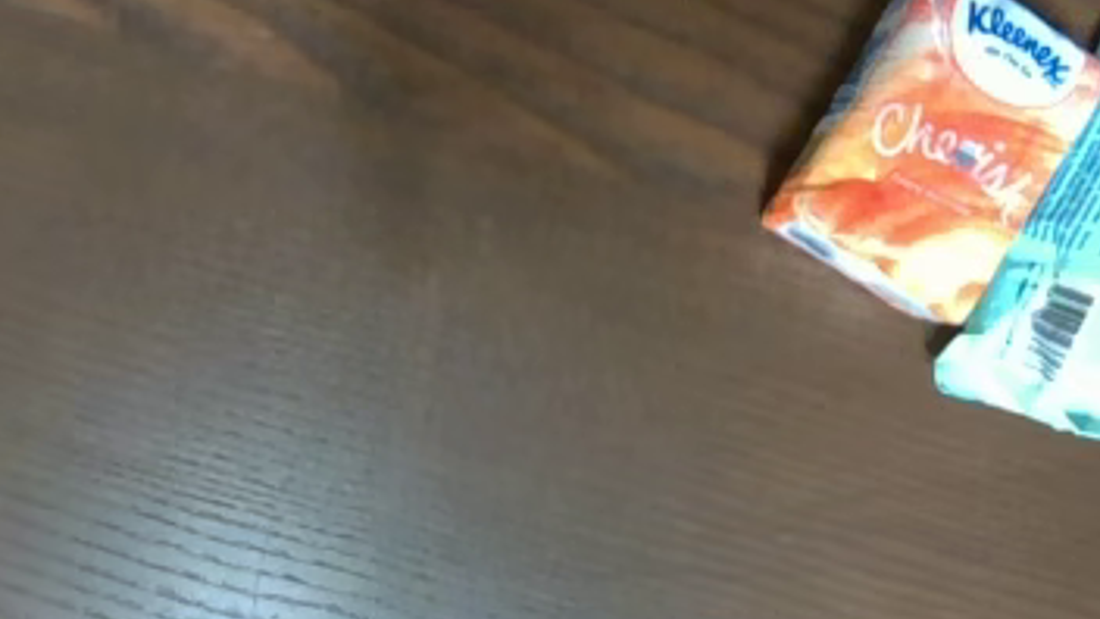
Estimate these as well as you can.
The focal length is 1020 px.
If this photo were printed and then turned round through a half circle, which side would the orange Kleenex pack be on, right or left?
Left
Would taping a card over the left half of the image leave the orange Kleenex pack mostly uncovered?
Yes
